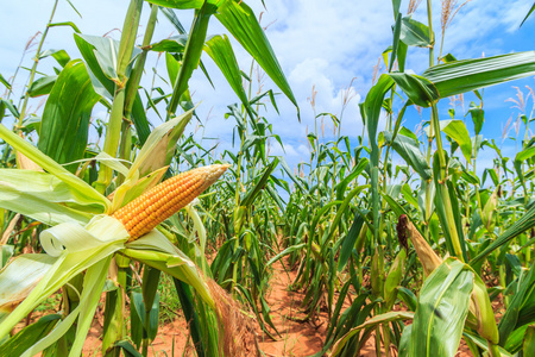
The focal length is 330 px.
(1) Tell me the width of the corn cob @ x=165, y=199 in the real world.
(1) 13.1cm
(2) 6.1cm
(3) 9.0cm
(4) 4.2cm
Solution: (4) 4.2cm
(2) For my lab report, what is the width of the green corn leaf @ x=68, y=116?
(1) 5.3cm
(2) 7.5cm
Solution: (2) 7.5cm
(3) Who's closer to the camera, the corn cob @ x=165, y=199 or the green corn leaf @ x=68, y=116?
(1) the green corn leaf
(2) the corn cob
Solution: (2) the corn cob
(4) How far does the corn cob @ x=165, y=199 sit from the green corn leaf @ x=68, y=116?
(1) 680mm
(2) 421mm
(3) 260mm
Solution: (3) 260mm
